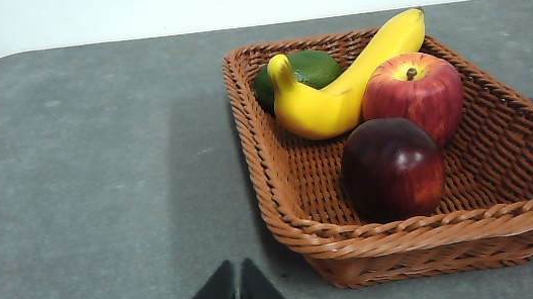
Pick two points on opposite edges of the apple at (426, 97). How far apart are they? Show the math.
True size: about 6.6 cm
Endpoints: (370, 78), (461, 109)
Apparent size = sqrt((461 - 370)^2 + (109 - 78)^2) = 96 px
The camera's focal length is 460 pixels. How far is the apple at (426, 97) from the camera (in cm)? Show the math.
Distance from the camera = focal length * true size / apparent size = 460 * 6.6 / 96 = 31.6 cm
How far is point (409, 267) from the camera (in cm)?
24.7
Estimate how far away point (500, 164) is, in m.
0.31
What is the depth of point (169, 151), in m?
0.41
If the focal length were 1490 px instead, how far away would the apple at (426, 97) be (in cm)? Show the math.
Distance from the camera = focal length * true size / apparent size = 1490 * 6.6 / 96 = 102.4 cm
